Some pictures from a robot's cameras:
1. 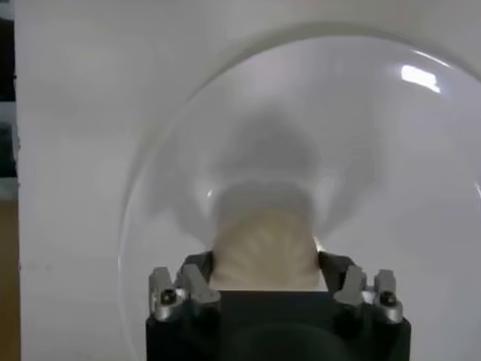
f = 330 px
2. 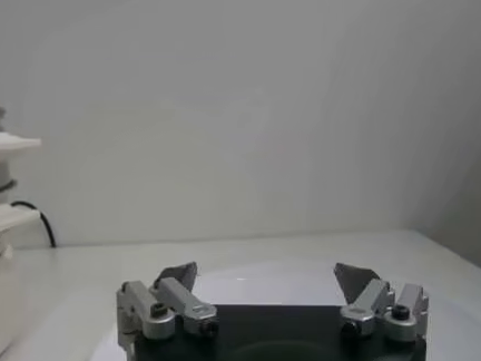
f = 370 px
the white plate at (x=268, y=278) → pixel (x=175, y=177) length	28.2 cm
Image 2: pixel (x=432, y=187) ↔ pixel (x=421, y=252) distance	16.6 cm
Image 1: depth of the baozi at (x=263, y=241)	22.1 cm
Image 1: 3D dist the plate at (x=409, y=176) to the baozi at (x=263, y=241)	12.4 cm
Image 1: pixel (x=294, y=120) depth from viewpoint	23.8 cm
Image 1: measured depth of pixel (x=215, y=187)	23.8 cm
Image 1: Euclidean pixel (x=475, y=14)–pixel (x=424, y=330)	24.7 cm
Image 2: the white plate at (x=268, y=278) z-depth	43.0 cm
